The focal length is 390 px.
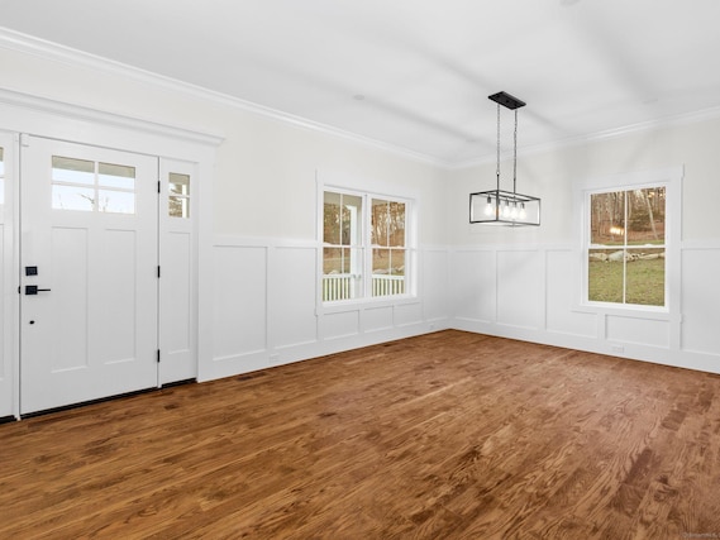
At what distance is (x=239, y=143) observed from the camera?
4.15 m

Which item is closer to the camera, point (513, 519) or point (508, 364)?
point (513, 519)

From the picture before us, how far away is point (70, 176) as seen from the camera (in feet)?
10.3

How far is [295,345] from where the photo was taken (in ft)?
15.4

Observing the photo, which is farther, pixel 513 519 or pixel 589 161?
pixel 589 161

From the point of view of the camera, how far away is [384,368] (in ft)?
14.6

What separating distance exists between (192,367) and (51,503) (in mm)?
1956

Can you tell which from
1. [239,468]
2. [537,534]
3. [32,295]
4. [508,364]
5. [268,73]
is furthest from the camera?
[508,364]

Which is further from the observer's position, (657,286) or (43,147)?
(657,286)

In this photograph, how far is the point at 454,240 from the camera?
22.4ft

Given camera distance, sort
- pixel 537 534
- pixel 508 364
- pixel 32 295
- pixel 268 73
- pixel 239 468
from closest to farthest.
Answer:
pixel 537 534, pixel 239 468, pixel 32 295, pixel 268 73, pixel 508 364

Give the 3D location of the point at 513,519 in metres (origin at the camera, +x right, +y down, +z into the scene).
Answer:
(0.72, 1.18, 1.90)

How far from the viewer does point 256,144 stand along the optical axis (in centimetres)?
428

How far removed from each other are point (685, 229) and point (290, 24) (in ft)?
15.7

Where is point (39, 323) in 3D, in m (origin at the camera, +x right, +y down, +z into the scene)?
(-2.52, 0.42, 3.00)

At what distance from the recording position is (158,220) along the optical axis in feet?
11.8

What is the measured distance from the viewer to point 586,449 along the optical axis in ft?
8.61

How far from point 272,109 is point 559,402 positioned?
407 centimetres

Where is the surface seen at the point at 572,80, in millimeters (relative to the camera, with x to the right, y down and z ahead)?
(1954, -1750, 3719)

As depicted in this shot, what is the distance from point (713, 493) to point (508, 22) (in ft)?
10.2

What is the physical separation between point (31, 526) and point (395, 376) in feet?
10.0

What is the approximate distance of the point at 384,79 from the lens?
368 centimetres

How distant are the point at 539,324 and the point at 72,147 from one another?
19.4ft
